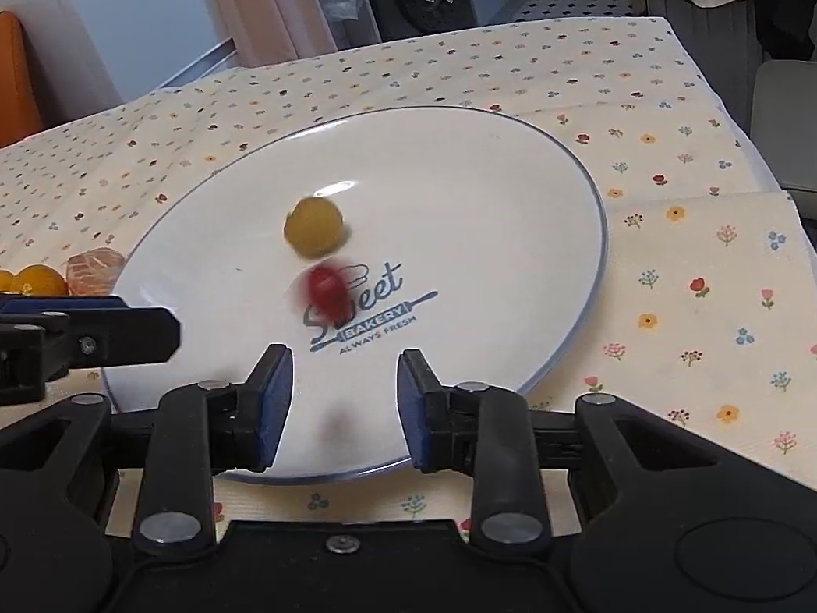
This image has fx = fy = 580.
[request] On the image's horizontal axis, does the white plate seen at (490, 182) fall left or right of the small red fruit seen at (323, 288)?
[reply] right
[request] Does the small red fruit seen at (323, 288) have a width smaller than 2 inches?
[reply] Yep.
[request] Find the yellow-green round fruit seen at (315, 224) in the image. Is the white plate seen at (490, 182) to the right or left of it?
[reply] right
[request] Picture-wise, does getting the small red fruit seen at (323, 288) to the white plate seen at (490, 182) require moving it down or up?
[reply] up
